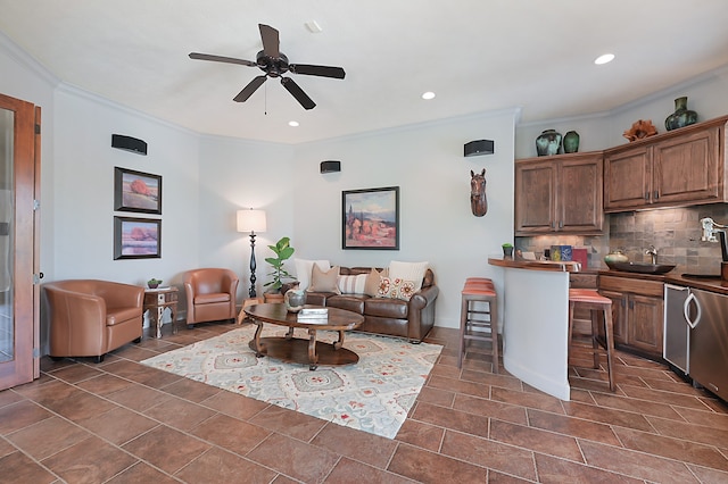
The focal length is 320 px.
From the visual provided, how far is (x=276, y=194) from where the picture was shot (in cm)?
575

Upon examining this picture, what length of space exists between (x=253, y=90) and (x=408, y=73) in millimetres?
1585

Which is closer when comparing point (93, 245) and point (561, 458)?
point (561, 458)

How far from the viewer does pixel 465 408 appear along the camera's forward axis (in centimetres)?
235

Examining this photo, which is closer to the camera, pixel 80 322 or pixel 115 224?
pixel 80 322

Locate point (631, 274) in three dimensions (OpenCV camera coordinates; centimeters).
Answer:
(292, 35, 345)

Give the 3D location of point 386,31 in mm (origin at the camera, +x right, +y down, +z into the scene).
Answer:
(185, -1761, 2635)

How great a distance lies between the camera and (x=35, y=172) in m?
2.79

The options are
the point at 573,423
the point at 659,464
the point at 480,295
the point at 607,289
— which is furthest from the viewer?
the point at 607,289

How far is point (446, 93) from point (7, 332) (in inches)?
191

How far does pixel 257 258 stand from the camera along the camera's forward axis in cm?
560

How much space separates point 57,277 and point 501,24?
5236 millimetres

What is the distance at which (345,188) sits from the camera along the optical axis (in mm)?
5387

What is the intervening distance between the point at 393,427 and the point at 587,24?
3407 millimetres

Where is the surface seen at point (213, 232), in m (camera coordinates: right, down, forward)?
(-2.57, -0.16, 5.38)

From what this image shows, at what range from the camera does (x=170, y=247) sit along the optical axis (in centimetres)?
488

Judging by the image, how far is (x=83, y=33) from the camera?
8.92 ft

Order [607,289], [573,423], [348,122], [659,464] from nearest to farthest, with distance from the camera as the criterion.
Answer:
1. [659,464]
2. [573,423]
3. [607,289]
4. [348,122]

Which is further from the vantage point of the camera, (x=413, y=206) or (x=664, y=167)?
(x=413, y=206)

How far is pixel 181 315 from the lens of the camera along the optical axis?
16.4ft

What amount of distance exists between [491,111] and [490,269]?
2.18m

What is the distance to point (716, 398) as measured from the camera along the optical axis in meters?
2.53

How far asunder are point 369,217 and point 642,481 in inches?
162
